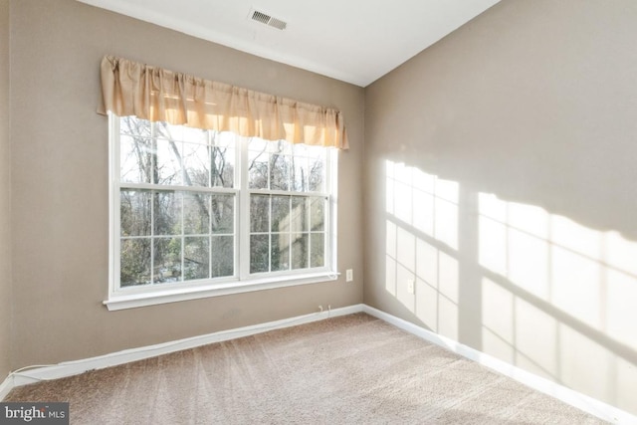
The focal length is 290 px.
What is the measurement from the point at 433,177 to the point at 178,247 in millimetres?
2287

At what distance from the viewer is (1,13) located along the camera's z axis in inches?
70.4

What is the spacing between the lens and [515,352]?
6.68ft

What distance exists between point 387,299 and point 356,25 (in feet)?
8.43

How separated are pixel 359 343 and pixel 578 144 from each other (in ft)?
6.98

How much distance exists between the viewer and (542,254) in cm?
190

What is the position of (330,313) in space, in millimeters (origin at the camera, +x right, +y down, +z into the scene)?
(135, 1092, 3176)

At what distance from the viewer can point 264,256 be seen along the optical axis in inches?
113

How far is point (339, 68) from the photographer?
9.97ft

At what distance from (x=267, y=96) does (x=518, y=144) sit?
209 cm

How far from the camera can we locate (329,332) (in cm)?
279

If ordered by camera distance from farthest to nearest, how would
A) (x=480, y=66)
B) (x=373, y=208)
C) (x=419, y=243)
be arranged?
(x=373, y=208), (x=419, y=243), (x=480, y=66)

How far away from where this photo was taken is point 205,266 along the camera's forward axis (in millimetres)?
2582

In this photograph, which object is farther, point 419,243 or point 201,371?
point 419,243

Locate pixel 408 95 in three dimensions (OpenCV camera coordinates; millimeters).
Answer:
(879, -1146, 2854)

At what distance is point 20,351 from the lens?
1910 millimetres

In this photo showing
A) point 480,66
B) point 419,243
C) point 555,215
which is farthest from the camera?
point 419,243

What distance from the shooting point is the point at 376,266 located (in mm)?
3232

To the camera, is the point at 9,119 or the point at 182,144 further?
the point at 182,144

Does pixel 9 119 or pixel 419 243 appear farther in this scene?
pixel 419 243

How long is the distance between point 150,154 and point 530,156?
9.23ft

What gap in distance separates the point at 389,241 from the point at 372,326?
880 millimetres

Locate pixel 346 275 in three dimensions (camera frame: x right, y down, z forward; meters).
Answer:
(0.32, 0.71, 3.29)
